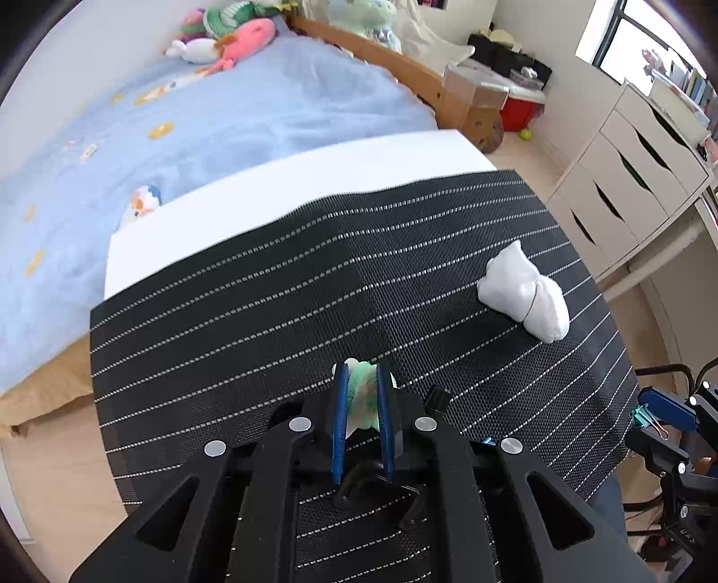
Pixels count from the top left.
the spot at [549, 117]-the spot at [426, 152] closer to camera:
the spot at [426, 152]
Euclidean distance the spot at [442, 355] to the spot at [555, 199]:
94.2 centimeters
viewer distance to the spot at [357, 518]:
11.8 centimeters
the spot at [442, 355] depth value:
15.6 centimeters
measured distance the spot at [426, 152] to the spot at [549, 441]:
26.6 centimeters
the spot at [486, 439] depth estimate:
13.6 centimeters
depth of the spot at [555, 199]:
74.1 centimeters
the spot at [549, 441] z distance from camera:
13.7 centimeters
